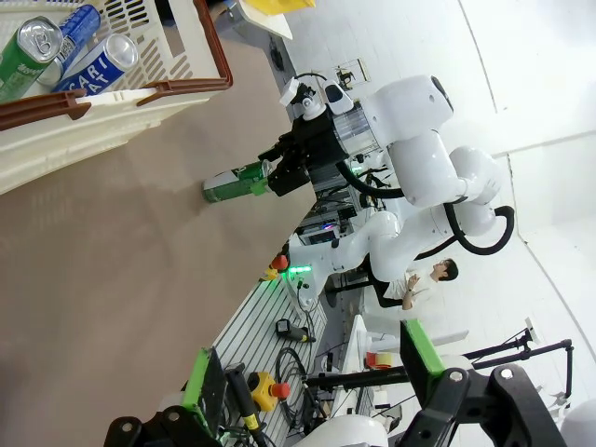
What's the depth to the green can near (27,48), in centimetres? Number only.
19.5

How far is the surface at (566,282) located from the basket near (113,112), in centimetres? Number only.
422.7

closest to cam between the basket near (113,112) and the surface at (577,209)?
basket near (113,112)

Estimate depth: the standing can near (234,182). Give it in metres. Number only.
0.609

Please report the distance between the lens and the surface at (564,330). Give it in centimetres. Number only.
238.9

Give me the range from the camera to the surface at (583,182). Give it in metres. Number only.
3.467

